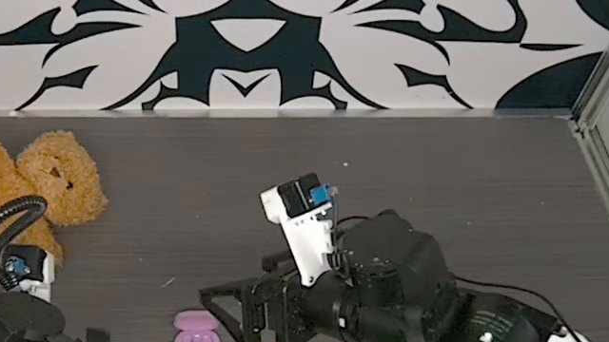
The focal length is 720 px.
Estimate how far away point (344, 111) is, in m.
1.288
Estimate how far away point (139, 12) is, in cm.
113.0
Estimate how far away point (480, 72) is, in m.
1.227
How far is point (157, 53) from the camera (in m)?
1.195
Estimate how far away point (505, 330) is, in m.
0.528
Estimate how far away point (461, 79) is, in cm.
124.7
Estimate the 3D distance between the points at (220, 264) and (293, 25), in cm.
40.5
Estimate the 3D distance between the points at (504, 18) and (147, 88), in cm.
59.6
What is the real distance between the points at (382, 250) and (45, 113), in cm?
87.0
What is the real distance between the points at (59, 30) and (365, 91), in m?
0.529
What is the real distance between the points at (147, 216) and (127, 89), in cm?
26.8
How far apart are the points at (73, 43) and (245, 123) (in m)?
0.326
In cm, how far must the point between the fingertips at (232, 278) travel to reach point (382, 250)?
21.7
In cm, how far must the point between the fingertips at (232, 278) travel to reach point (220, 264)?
33.9
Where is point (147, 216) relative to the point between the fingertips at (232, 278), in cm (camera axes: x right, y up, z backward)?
-11.9, 4.9, -39.0
